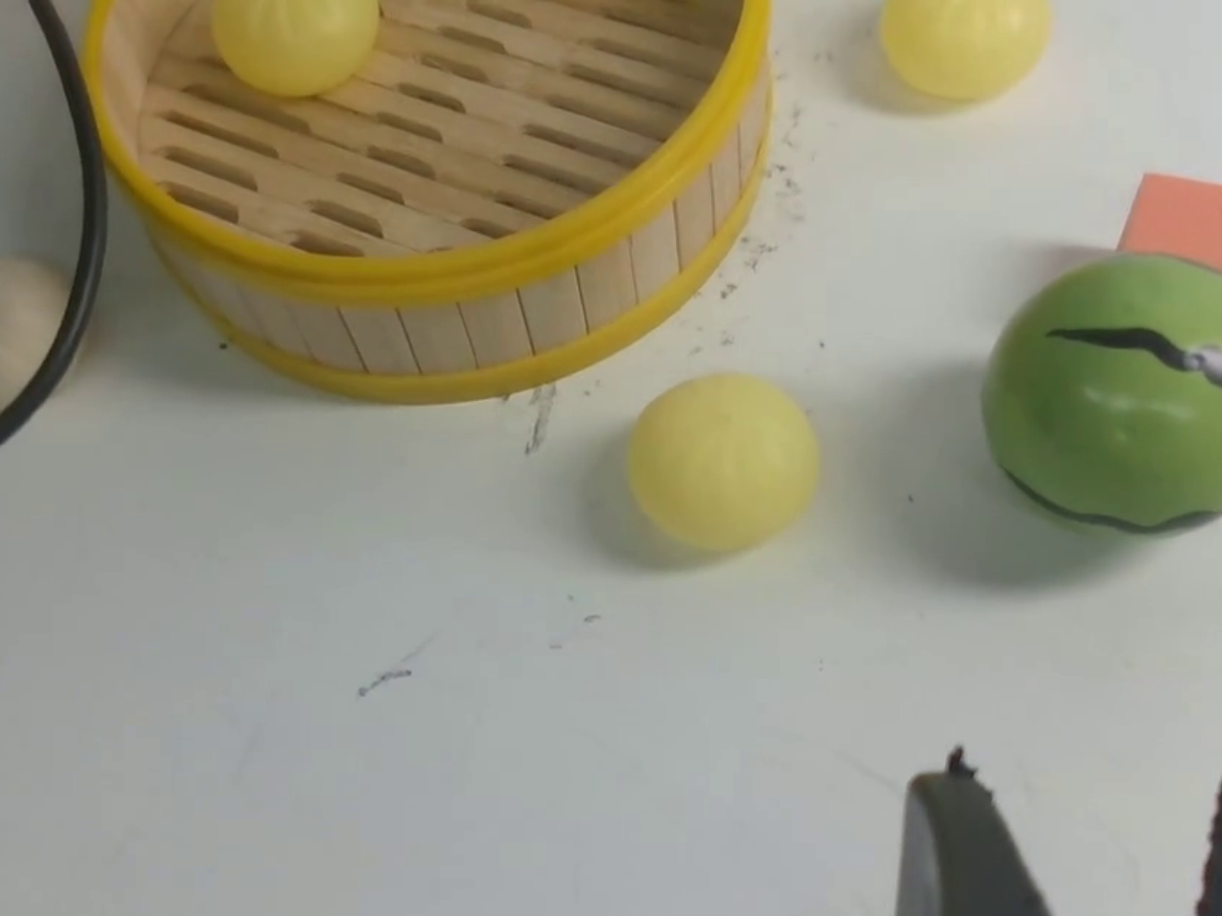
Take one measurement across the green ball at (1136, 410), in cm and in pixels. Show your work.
True span: about 6.8 cm
Endpoints: (1112, 526), (1170, 257)
Span in the image = sqrt((1170 - 1112)^2 + (526 - 257)^2) = 275 px
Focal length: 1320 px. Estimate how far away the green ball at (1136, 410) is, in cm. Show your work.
Depth = focal length * true span / span in the image = 1320 * 6.8 / 275 = 32.6 cm
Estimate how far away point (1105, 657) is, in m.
0.363
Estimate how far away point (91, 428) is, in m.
0.439
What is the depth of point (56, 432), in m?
0.440
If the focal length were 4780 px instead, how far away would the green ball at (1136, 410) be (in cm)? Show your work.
Depth = focal length * true span / span in the image = 4780 * 6.8 / 275 = 118.2 cm
